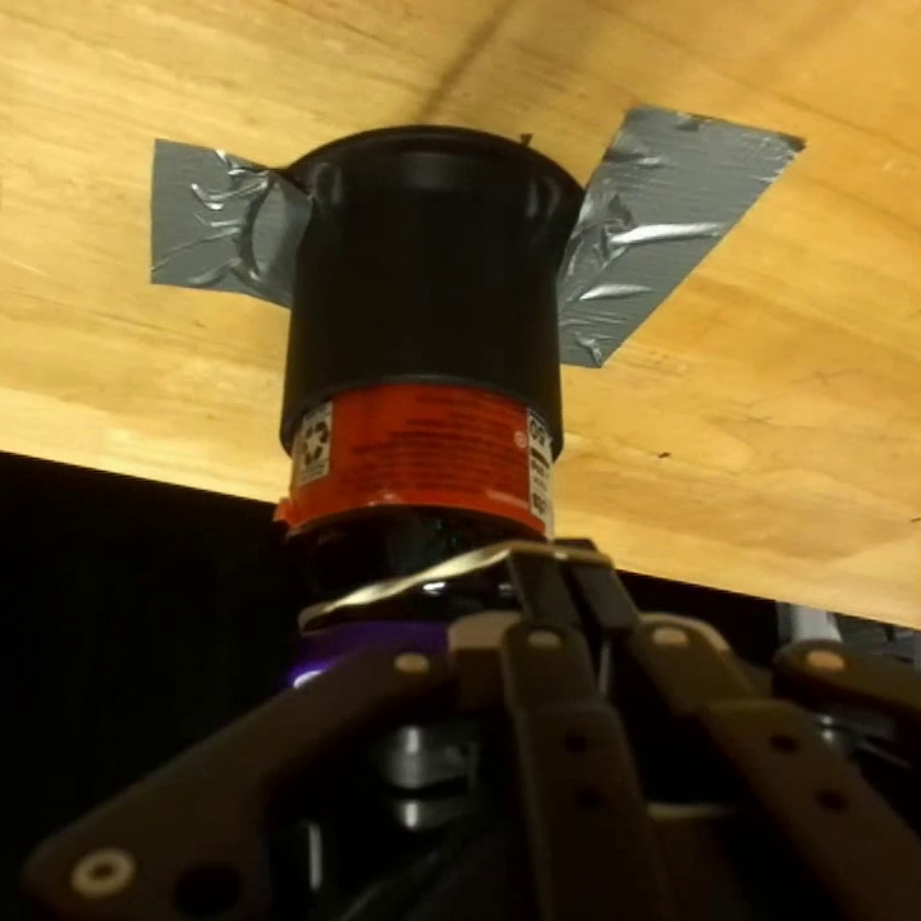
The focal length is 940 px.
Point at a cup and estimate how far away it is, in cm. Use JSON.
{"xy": [425, 282], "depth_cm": 24.2}
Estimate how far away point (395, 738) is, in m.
0.116
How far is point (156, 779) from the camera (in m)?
0.098
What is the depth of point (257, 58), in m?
0.225
